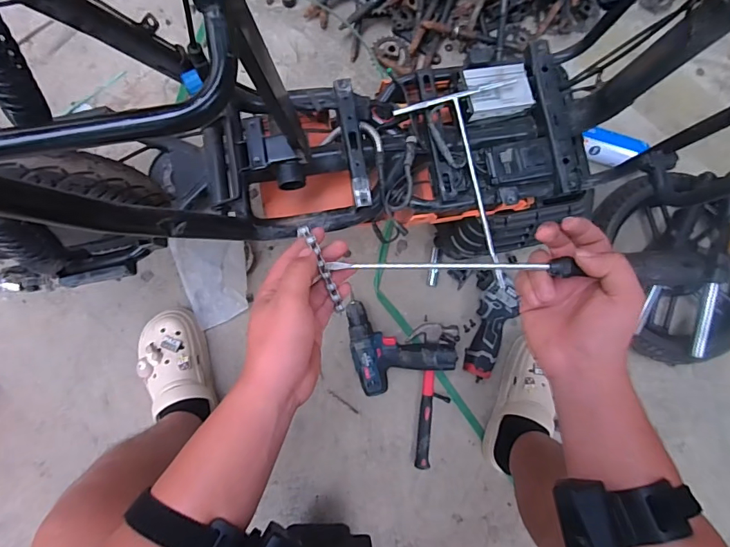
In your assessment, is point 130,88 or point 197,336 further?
point 130,88

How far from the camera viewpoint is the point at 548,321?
386mm

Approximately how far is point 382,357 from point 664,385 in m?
0.66

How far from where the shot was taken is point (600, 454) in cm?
34.2

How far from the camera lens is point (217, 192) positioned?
2.050ft

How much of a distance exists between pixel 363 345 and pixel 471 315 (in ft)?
0.80

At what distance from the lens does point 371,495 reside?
0.88m

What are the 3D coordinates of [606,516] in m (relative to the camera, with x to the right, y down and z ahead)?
(0.169, 0.171, 0.311)

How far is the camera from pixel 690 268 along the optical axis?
0.94 metres

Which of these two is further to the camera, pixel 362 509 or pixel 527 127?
pixel 362 509

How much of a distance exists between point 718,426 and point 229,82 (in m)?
1.23

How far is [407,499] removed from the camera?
0.89 metres

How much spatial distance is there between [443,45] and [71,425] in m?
1.11

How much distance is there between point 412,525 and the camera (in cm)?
89.0

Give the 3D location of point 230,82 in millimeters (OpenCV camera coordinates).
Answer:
(-90, -128, 297)

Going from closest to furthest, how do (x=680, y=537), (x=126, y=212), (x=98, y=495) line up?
(x=680, y=537) → (x=98, y=495) → (x=126, y=212)

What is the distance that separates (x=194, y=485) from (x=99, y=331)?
697mm

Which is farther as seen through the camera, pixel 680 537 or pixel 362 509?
pixel 362 509

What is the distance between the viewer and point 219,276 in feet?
2.86

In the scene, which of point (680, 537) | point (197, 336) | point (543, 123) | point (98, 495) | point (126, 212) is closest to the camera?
point (680, 537)

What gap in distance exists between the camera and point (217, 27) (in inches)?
11.42

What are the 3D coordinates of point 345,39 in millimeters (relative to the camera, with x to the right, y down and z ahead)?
(-43, -512, 970)

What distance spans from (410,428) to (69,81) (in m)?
1.03
